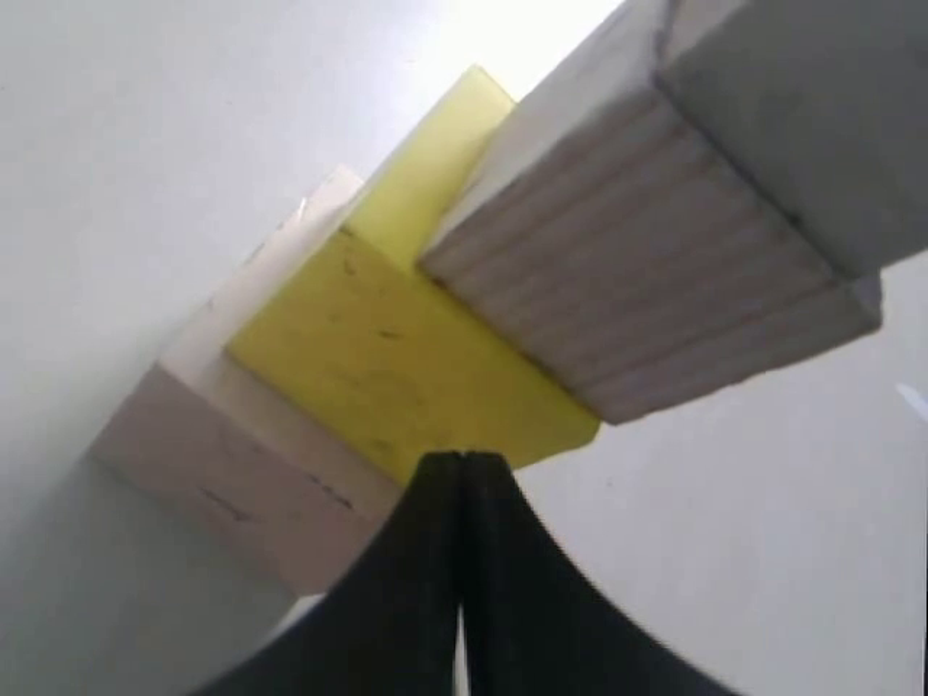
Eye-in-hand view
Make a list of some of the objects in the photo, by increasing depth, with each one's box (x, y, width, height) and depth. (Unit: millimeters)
- gray block: [661, 0, 267, 277], 79 mm
- white wooden block: [422, 0, 460, 423], 100 mm
- yellow block: [228, 68, 371, 413], 132 mm
- white wooden block: [91, 168, 309, 426], 164 mm

